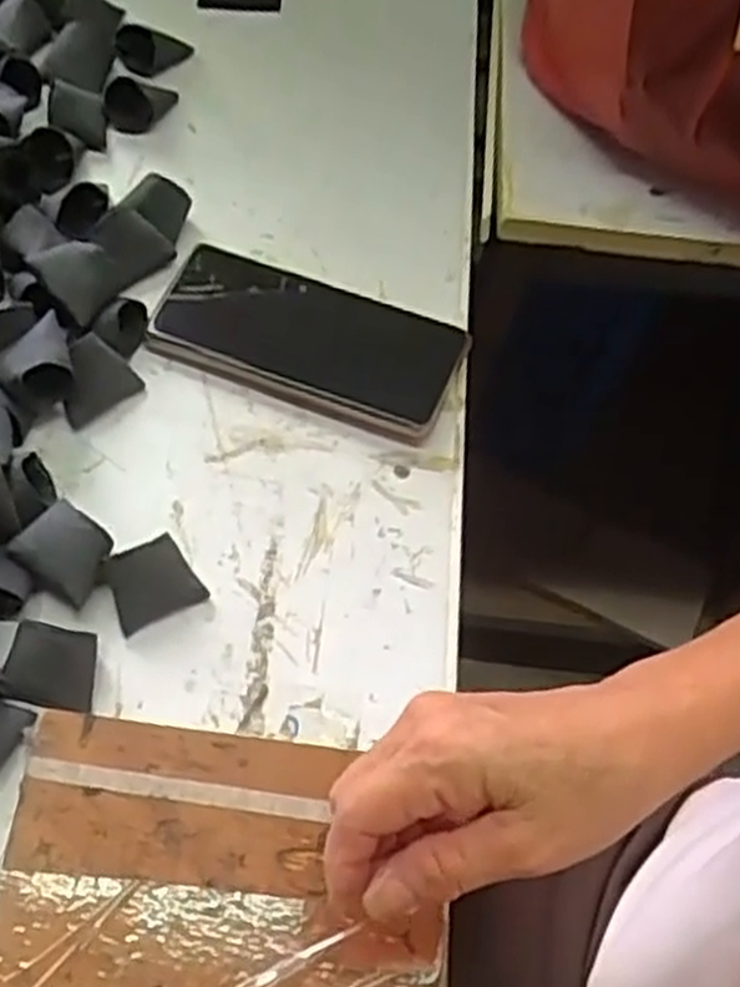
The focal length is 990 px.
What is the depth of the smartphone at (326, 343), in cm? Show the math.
Edge pixels: (164, 295), (447, 390)
True size parallel to the image plane ≈ 15.9 cm
Size in the image = √((447 − 164)² + (390 − 295)²) = 299 px
Distance = focal length × true size / size in the image = 990 × 15.9 / 299 = 52.6 cm
